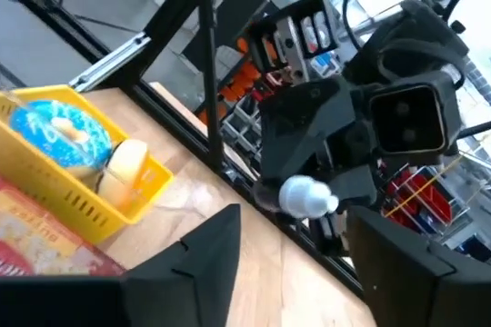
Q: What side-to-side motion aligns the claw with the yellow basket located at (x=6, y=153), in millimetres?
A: 210 mm to the left.
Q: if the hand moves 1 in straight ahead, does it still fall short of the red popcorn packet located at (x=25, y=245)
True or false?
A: true
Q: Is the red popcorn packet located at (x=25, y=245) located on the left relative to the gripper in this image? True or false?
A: true
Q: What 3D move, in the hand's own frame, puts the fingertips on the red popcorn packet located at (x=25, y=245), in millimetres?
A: It's 158 mm to the left, 54 mm down and 53 mm forward in the gripper's frame.
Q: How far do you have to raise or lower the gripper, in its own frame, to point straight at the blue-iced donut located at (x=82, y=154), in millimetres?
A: The gripper's vertical error to the blue-iced donut located at (x=82, y=154), expressed in its own frame, is 24 mm down.
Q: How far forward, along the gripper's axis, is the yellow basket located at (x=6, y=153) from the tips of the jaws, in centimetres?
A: Estimated 11.7 cm.
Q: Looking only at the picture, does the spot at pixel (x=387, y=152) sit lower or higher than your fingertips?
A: In the picture, the spot at pixel (x=387, y=152) appears higher than the fingertips.
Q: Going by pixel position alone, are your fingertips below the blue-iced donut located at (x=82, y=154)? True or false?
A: True.
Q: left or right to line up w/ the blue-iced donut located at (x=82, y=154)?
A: Confirmed: left.
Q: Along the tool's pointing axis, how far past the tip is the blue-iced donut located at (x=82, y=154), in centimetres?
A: 13.9 cm along the approach axis.
